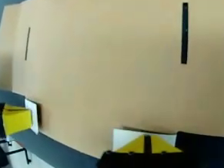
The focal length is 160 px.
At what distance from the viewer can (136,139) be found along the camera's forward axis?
10.0 centimetres

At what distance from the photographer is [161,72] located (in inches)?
4.03

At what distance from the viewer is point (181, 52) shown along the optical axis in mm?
96

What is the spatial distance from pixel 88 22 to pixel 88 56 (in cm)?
3.2

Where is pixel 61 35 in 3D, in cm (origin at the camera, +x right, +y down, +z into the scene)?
(-5.3, -4.8, 15.5)

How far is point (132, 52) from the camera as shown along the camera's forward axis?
0.113 m

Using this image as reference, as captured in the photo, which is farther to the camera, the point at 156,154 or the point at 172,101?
the point at 172,101

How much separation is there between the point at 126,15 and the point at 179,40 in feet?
0.152

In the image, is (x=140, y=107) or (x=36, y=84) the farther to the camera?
(x=36, y=84)

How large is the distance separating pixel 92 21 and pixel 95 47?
0.083ft

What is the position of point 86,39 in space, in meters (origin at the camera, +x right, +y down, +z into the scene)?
(-0.023, -0.039, 0.137)

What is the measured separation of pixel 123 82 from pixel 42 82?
0.103 m

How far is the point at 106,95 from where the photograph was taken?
0.409 ft

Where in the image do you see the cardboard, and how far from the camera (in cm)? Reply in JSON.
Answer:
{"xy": [143, 30], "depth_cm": 10.9}

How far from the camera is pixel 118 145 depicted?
0.380 feet

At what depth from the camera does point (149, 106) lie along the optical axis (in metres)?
0.106

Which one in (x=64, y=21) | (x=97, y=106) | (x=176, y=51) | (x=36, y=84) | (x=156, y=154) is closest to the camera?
(x=156, y=154)

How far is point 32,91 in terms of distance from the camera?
18.1cm
